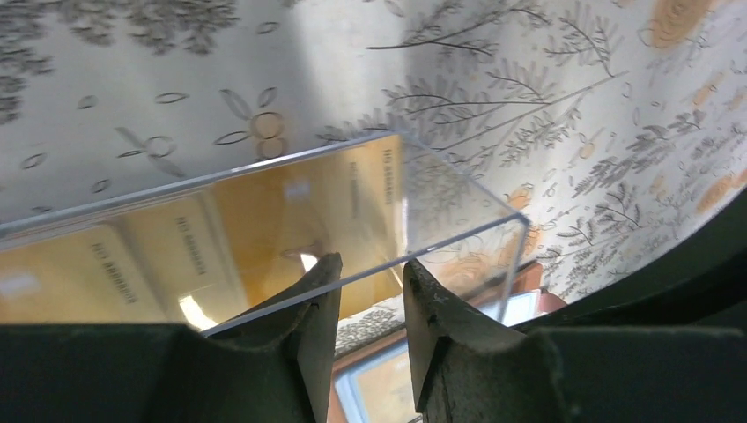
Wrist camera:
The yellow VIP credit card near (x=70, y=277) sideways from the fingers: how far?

Left: 3.6in.

